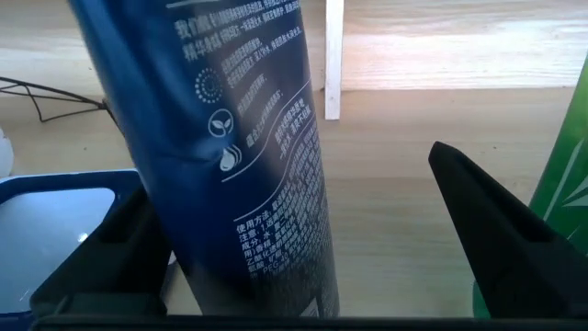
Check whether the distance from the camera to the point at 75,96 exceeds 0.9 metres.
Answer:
No.
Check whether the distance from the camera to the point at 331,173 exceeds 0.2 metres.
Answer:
Yes.
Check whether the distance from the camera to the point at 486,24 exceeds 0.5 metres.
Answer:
No.
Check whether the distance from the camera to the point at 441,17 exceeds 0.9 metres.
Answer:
No.
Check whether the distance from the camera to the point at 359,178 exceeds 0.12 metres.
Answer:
Yes.
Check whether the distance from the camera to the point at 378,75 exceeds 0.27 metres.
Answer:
Yes.
